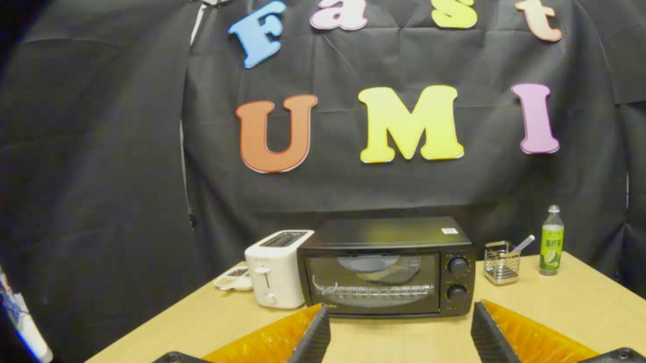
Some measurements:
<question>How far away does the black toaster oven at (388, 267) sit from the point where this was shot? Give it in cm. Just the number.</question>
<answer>48.0</answer>
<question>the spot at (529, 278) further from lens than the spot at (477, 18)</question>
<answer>No.</answer>
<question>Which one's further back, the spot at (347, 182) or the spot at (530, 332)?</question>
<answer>spot at (347, 182)</answer>
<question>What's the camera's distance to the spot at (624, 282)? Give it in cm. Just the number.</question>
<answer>58.0</answer>
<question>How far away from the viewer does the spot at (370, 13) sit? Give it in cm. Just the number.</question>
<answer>100.0</answer>
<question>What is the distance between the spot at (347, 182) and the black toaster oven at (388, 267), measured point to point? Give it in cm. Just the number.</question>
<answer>51.5</answer>
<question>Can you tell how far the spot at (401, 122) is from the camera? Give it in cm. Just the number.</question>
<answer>94.8</answer>
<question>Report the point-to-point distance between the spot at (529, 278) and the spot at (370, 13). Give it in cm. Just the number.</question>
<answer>123.0</answer>
